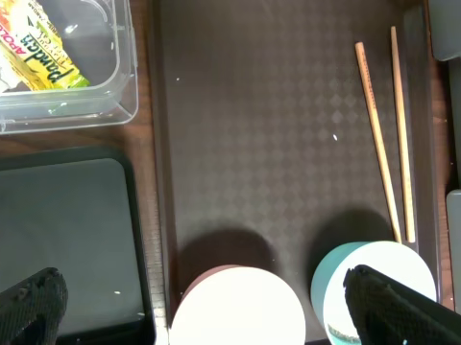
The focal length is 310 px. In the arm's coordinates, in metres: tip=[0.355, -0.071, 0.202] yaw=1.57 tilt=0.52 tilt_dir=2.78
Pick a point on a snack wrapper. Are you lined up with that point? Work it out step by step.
Snack wrapper: pixel (13, 19)
Going straight down, the gripper lands at: (159, 214)
Error right in the picture: about -0.117 m
Error up in the picture: about 0.157 m
Picture right, in the arm's axes = (cos(yaw), sin(yaw)) = (cos(1.57), sin(1.57)) = (0.001, 1.000)
Picture up, in the arm's axes = (-sin(yaw), cos(yaw)) = (-1.000, 0.001)
Move = error right * picture right + error up * picture up = -0.117 * (0.001, 1.000) + 0.157 * (-1.000, 0.001) = (-0.157, -0.117) m
Goal = tip + move = (0.355, -0.071) + (-0.157, -0.117) = (0.198, -0.188) m
Distance to move = sqrt((-0.157)^2 + (-0.117)^2) = 0.196 m
Lined up (within 0.02 m)? 0.196 >= 0.02, so no
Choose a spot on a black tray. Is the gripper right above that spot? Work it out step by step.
Black tray: pixel (272, 192)
Going straight down, the gripper lands at: (159, 214)
Error right in the picture: about 0.114 m
Error up in the picture: about 0.021 m
Picture right, in the arm's axes = (cos(yaw), sin(yaw)) = (cos(1.57), sin(1.57)) = (0.001, 1.000)
Picture up, in the arm's axes = (-sin(yaw), cos(yaw)) = (-1.000, 0.001)
Move = error right * picture right + error up * picture up = 0.114 * (0.001, 1.000) + 0.021 * (-1.000, 0.001) = (-0.021, 0.114) m
Goal = tip + move = (0.355, -0.071) + (-0.021, 0.114) = (0.334, 0.043) m
Distance to move = sqrt((-0.021)^2 + 0.114^2) = 0.116 m
Lined up (within 0.02 m)? 0.116 >= 0.02, so no
